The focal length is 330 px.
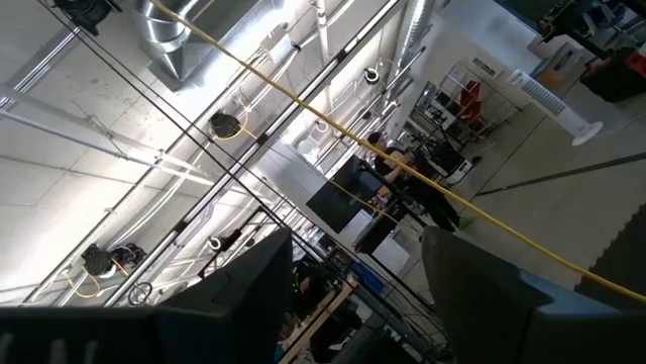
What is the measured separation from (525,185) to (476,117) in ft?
6.572

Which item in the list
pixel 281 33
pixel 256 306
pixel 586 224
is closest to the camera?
pixel 256 306

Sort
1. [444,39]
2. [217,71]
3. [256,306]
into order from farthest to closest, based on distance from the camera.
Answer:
1. [444,39]
2. [217,71]
3. [256,306]

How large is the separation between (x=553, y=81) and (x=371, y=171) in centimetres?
275.8

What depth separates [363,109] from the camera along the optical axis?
5194 millimetres

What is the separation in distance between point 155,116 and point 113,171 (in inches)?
24.84

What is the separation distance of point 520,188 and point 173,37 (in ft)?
10.831

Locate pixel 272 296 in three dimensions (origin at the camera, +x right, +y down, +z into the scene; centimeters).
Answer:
(-1.3, 2.7, 7.9)

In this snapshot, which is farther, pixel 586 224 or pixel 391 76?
pixel 391 76

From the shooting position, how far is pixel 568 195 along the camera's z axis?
2.450 meters

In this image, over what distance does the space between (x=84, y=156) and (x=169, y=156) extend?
680 mm

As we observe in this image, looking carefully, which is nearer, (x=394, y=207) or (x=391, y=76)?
(x=394, y=207)

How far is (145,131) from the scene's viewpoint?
2820 mm

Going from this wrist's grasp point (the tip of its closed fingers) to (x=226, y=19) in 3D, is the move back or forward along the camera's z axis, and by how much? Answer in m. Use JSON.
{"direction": "forward", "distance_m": 2.148}

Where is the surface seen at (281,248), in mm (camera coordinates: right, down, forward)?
(-12, 17, 87)

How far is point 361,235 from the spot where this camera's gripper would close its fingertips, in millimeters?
2552

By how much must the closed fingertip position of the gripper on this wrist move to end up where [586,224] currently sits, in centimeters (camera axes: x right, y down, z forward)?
(164.1, 24.1, 192.7)

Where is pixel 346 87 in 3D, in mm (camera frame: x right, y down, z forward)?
(347, -1489, 5074)

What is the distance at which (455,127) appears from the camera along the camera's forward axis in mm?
5119

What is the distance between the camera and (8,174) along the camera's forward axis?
217.4 cm

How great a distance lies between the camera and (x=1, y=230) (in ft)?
7.892

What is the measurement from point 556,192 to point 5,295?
4.772 meters

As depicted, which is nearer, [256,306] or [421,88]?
[256,306]

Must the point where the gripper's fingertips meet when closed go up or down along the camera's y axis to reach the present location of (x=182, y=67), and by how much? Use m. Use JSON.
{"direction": "up", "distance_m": 0.803}

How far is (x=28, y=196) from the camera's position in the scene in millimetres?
2391

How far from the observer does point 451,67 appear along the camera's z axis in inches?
194.26

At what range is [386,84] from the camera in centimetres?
527.3
